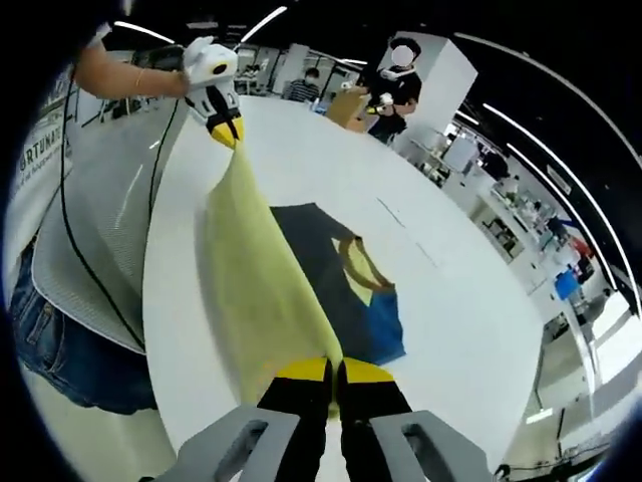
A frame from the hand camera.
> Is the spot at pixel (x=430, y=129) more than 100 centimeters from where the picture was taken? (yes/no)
Yes.
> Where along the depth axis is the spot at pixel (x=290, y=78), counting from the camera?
350.4 centimeters.
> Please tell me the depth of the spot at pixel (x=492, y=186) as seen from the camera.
185.1 centimeters.
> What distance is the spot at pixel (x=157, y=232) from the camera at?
26.3 centimeters.
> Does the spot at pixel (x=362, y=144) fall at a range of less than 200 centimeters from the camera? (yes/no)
Yes.
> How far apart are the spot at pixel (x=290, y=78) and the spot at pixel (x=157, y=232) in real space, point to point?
524.5 centimeters.
